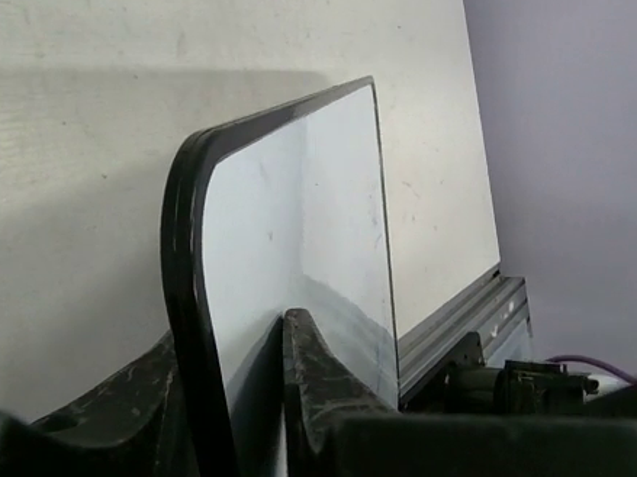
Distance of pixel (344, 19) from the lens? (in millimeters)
Around 515 mm.
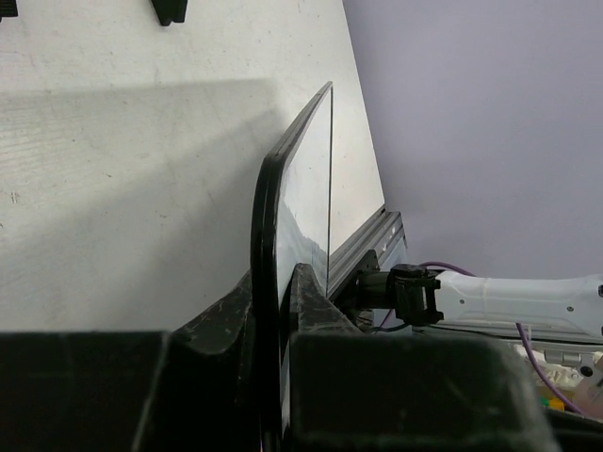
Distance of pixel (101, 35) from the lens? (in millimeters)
Around 288 mm.
